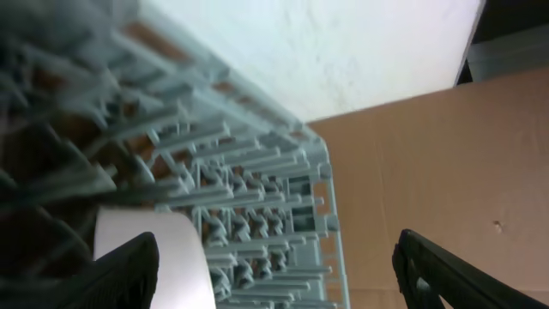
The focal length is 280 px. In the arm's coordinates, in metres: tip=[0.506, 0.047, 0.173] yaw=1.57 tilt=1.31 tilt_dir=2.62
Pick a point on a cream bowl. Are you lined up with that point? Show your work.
Cream bowl: at (182, 266)
Where the gripper would land if lowered vertically: (21, 282)
Gap right in the picture ≈ 0.025 m
Gap up in the picture ≈ 0.005 m
Picture right, in the arm's axes = (cos(yaw), sin(yaw)) = (cos(1.57), sin(1.57)) = (0.001, 1.000)
Picture up, in the arm's axes = (-sin(yaw), cos(yaw)) = (-1.000, 0.001)
Move = gap right * picture right + gap up * picture up = 0.025 * (0.001, 1.000) + 0.005 * (-1.000, 0.001) = (-0.005, 0.025) m
New position = tip + move = (0.506, 0.047) + (-0.005, 0.025) = (0.501, 0.072) m
Length of the move = sqrt((-0.005)^2 + 0.025^2) = 0.025 m
Lined up (within 0.02 m)? 0.025 >= 0.02, so no
